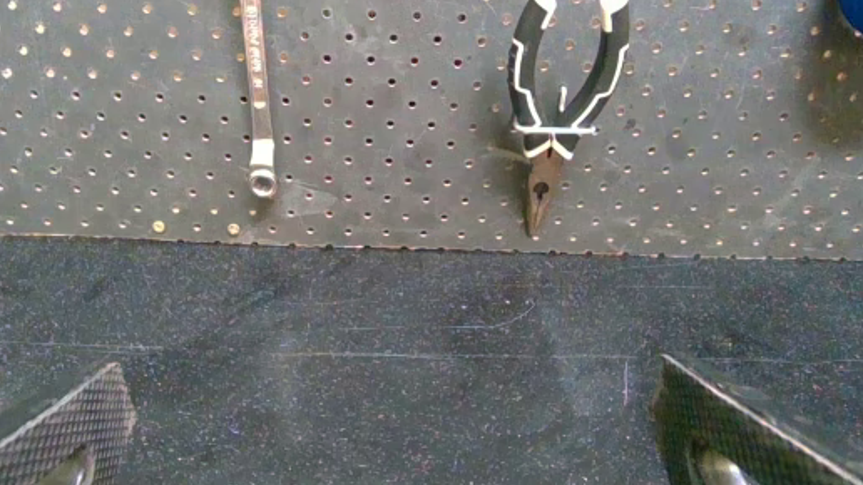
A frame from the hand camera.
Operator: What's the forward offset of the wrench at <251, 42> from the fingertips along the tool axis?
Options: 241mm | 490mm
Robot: 241mm
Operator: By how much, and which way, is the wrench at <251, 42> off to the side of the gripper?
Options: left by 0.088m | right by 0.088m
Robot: left by 0.088m
